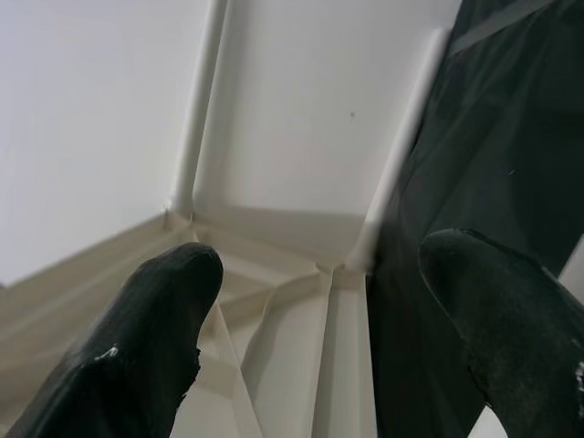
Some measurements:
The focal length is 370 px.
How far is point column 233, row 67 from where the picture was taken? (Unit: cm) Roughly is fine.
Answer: It's about 59 centimetres away.
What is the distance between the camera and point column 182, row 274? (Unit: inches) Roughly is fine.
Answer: The camera is 3 inches from point column 182, row 274.
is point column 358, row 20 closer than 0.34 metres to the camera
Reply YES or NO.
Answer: NO
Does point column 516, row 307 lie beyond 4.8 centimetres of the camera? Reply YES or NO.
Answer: YES
